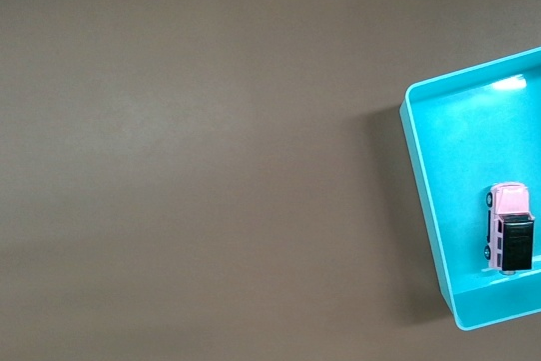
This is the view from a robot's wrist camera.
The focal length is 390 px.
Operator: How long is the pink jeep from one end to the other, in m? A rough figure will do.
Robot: 0.13 m
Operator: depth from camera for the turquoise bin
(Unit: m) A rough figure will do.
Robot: 0.55 m
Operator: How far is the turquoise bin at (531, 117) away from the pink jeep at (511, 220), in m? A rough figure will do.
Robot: 0.15 m
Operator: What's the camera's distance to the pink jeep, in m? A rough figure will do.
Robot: 0.54 m
